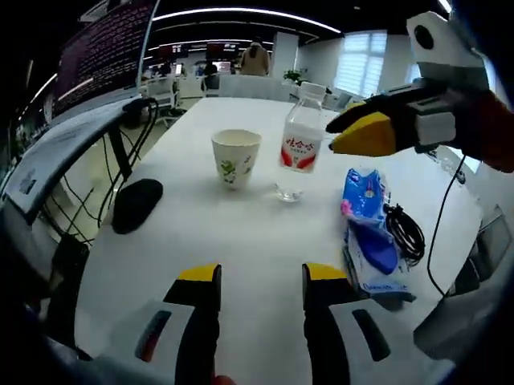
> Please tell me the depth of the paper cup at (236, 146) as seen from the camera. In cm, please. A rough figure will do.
The paper cup at (236, 146) sits about 21 cm away.
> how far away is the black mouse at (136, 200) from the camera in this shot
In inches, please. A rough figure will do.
I'd say 7 in.
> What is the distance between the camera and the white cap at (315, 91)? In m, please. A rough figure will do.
Roughly 0.17 m from the viewpoint.
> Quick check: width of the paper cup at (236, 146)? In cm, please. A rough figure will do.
I'd put it at 6 cm.
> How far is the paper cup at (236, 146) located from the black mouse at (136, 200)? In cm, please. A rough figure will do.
About 16 cm, straight-line.
